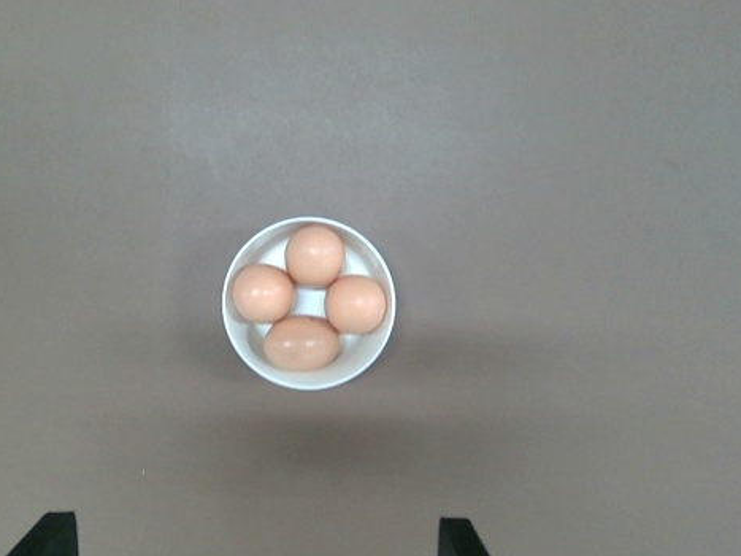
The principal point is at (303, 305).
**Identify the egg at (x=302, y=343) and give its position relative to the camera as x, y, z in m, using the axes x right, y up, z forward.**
(-0.001, -0.027, 0.431)

